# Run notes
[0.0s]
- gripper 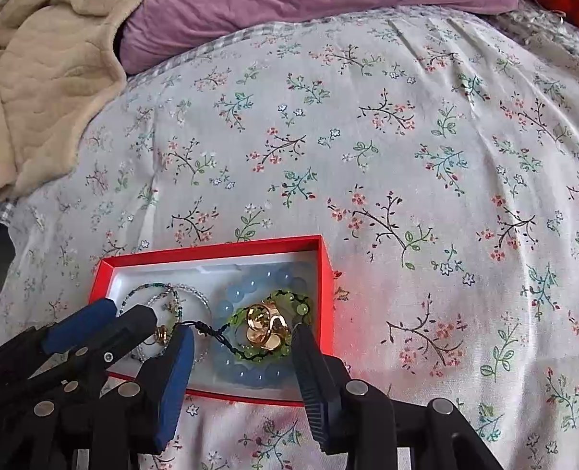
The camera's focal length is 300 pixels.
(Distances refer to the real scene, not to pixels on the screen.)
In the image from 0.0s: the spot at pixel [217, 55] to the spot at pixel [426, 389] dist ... 44.9 cm
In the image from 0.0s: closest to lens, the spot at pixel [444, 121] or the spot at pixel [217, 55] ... the spot at pixel [444, 121]
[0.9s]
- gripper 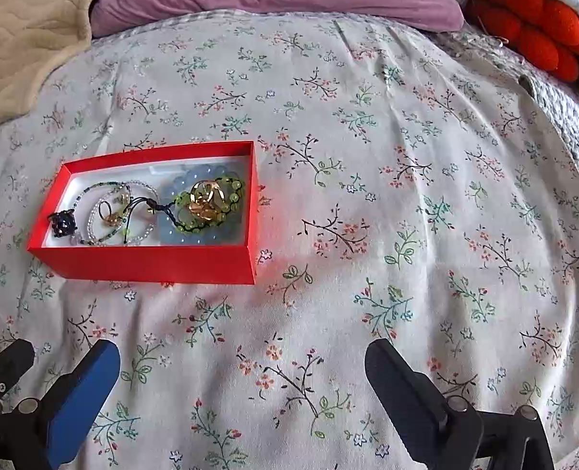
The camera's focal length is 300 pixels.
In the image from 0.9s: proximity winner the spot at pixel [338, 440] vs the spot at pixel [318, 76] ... the spot at pixel [338, 440]
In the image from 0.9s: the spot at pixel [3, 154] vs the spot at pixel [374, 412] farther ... the spot at pixel [3, 154]
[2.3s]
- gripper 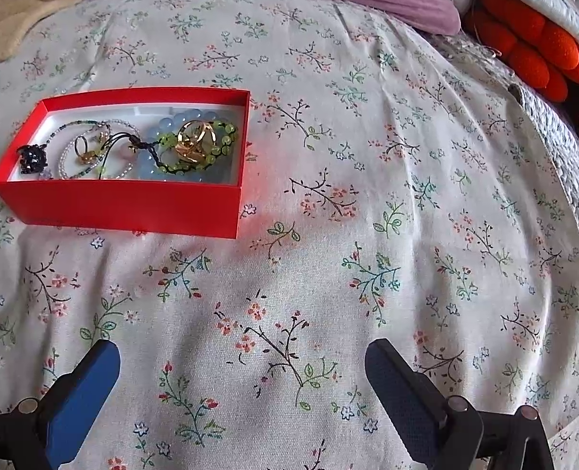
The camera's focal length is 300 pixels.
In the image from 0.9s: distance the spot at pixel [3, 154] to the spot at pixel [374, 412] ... 63.6 cm
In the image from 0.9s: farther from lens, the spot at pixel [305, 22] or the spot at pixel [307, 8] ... the spot at pixel [307, 8]
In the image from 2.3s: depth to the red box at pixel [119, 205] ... 15.9 cm
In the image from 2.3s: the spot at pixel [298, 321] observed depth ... 17.5 cm
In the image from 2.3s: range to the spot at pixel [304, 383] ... 15.6 cm
